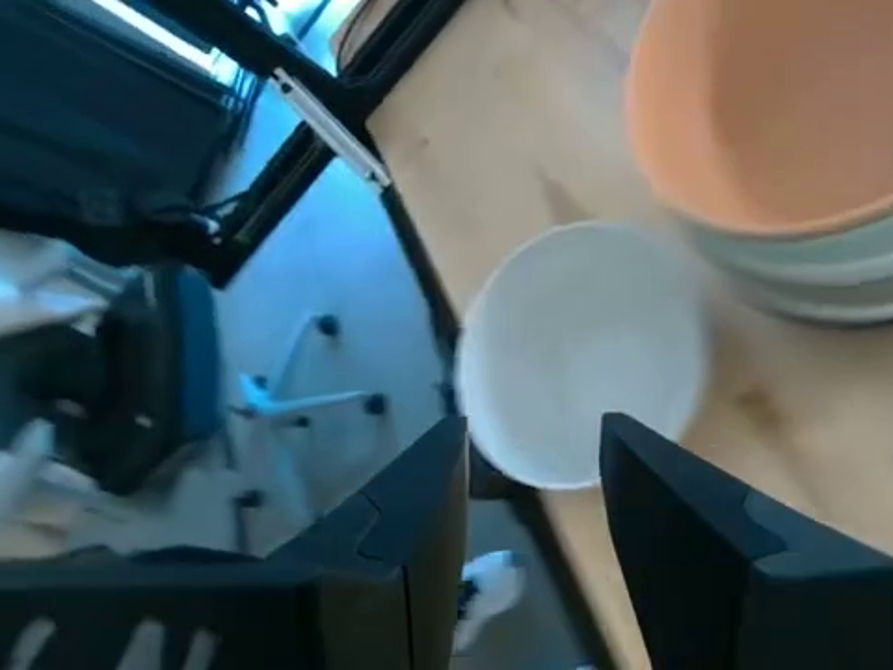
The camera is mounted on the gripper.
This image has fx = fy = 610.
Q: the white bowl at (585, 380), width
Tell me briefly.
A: Looks like 5.7 inches.
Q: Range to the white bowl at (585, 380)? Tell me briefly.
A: I'd say 15.6 inches.
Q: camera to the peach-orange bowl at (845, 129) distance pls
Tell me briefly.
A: It's roughly 10.2 inches from the lens.
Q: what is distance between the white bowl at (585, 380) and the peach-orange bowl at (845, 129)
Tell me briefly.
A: That's roughly 8.0 inches.
